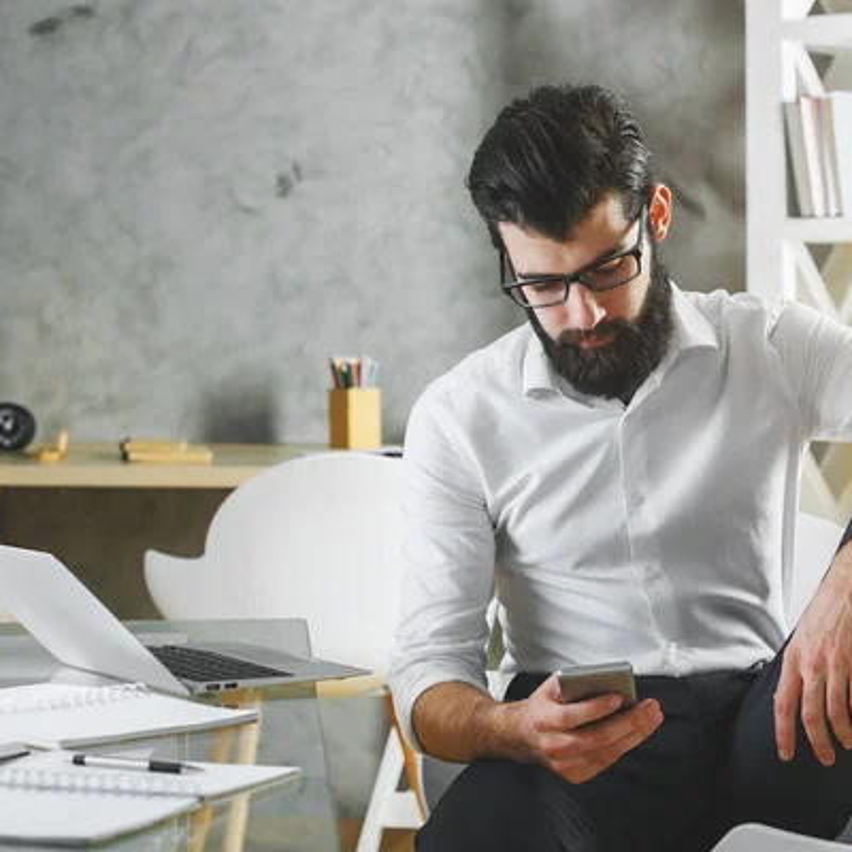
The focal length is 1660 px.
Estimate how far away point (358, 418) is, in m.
3.598
